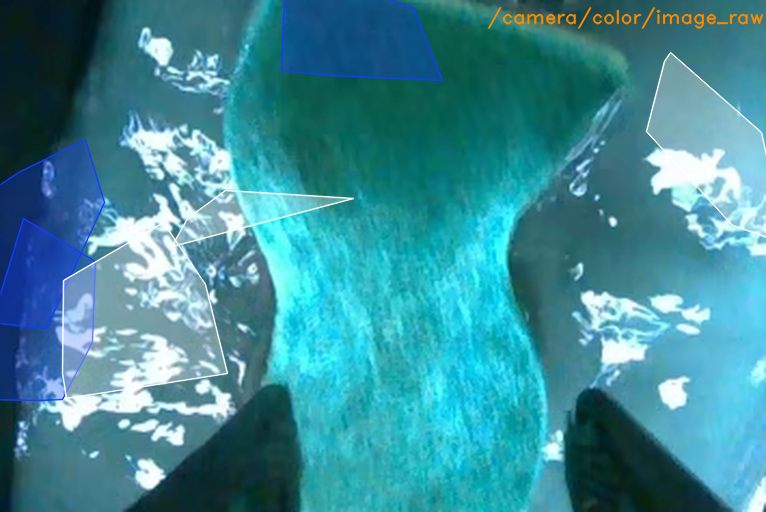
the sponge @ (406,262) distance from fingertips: 33 millimetres
